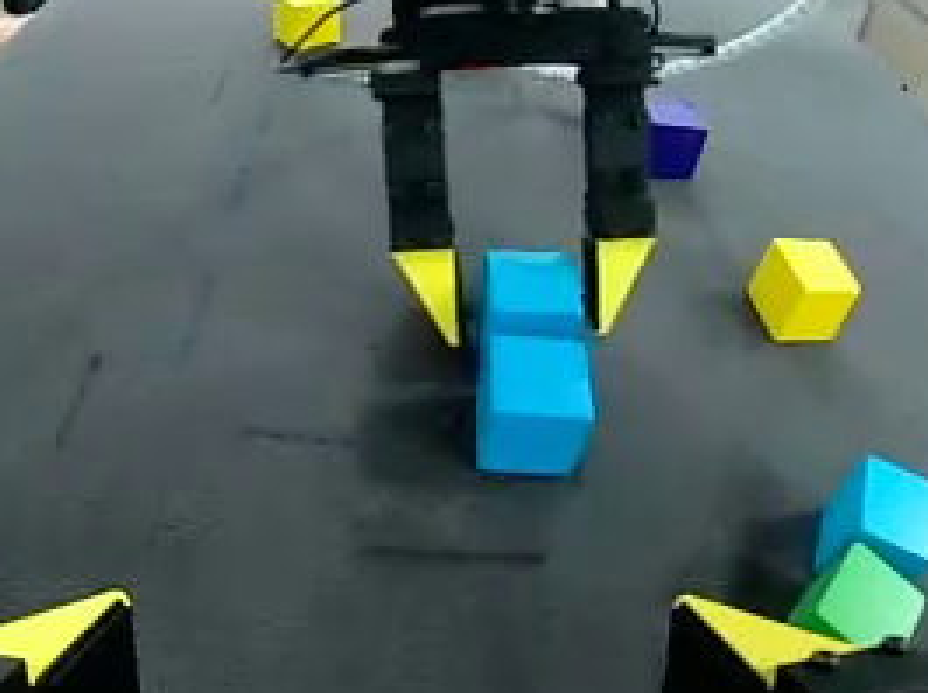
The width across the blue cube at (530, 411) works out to 3 cm.
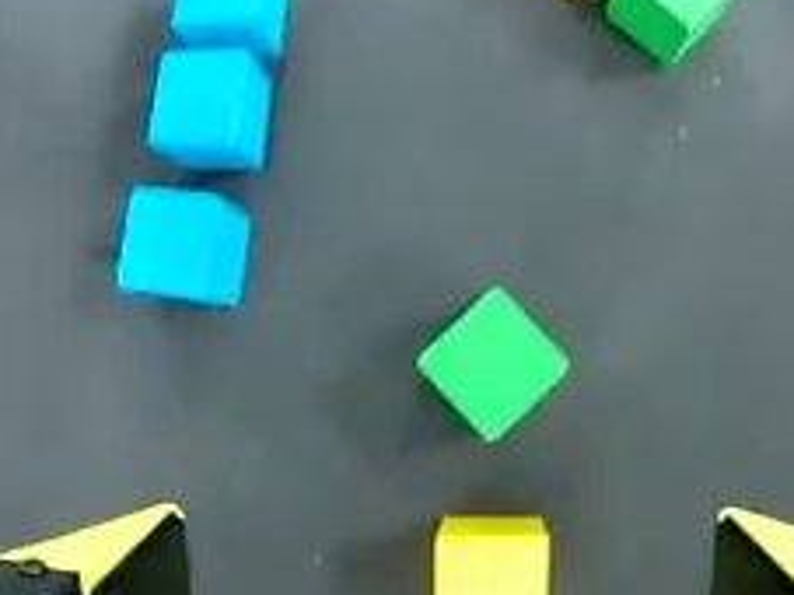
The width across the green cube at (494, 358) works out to 3 cm.
